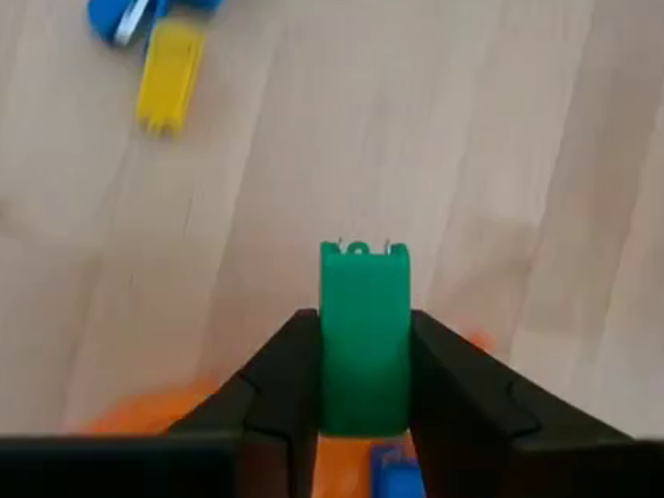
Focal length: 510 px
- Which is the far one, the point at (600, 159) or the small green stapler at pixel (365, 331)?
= point at (600, 159)
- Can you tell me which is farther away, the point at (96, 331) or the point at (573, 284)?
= point at (573, 284)
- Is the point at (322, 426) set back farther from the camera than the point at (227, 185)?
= no
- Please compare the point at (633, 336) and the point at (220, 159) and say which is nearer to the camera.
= point at (220, 159)
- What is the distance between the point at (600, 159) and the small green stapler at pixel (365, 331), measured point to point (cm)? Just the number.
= 20.3
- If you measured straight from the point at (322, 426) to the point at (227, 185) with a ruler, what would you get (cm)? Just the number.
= 13.5
